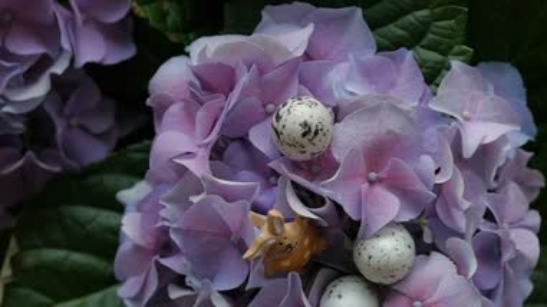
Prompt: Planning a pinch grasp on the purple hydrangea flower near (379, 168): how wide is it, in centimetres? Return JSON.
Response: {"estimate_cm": 4.3}

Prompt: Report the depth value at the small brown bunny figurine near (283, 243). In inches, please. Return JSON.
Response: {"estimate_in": 23.2}

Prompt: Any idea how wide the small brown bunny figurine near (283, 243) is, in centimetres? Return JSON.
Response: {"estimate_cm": 2.1}

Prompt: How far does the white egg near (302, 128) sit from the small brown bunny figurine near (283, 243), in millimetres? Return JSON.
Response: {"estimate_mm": 42}

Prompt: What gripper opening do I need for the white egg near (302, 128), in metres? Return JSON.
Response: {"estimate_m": 0.022}

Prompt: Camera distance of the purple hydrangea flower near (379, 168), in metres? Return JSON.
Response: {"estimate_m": 0.609}

